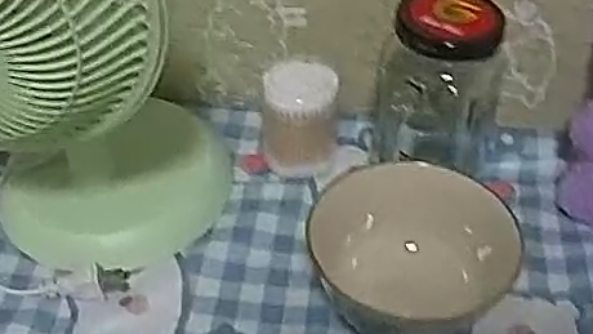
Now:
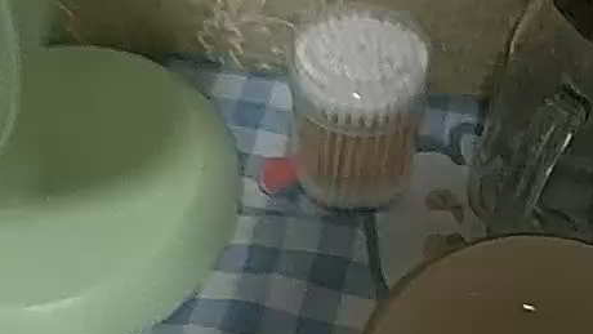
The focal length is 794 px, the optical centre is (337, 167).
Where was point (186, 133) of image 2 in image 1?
[199, 138]
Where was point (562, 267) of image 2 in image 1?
[417, 177]
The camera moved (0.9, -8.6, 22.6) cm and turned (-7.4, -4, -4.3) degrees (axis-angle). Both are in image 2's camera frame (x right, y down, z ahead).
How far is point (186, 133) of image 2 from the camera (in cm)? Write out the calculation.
Same point in image 1: (199, 138)
Lens distortion: small
Without the rotation = (199, 138) rotated by (7.4, 4, 4.3) degrees = (260, 27)
Disparity in y = 27 - 133 = -106 px
Pixels from centre = 27 - 167 = -140 px
Depth = (focal length * move down - pixels from centre * move ahead) / disparity = (794 * (-8.6) - (-140) * 22.6) / (-106) = (-6828.4 - (-3164)) / (-106) = -3664.4 / (-106) = 34.6 cm
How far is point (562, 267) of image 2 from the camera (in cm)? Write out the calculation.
Same point in image 1: (417, 177)
Lens distortion: too large to triangulate
Estimated depth ≈ 26.0 cm
